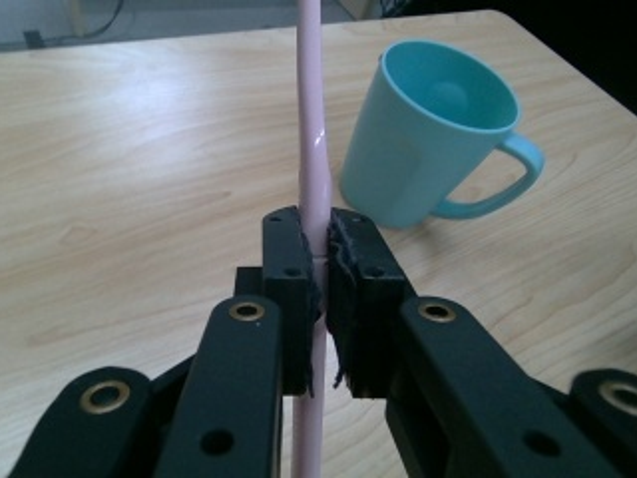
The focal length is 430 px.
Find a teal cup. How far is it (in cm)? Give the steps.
Location: (407, 122)
Edge pixels: (358, 116), (538, 176)
Span in pixels = √((538 − 358)² + (176 − 116)²) = 190 px
Real span ≈ 11.3 cm
Distance from the camera = focal length × real span / span in pixels = 430 × 11.3 / 190 = 25.6 cm
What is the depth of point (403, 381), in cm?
7.6
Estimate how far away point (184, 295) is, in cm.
25.1
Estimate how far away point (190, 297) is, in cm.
25.1
